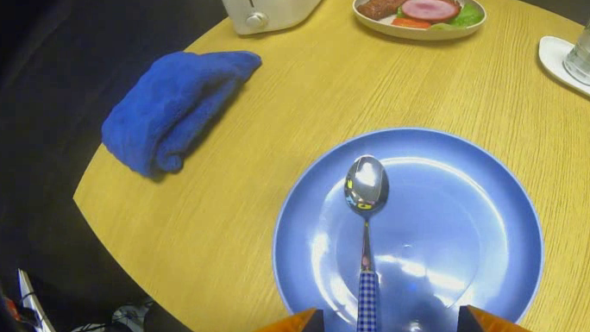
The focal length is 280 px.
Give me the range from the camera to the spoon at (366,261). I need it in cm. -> 19.2
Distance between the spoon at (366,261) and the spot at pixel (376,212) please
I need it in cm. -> 4.5
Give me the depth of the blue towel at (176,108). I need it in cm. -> 28.2
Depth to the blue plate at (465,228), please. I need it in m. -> 0.181
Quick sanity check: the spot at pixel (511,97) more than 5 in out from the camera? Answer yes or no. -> yes
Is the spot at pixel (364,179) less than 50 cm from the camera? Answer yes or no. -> yes
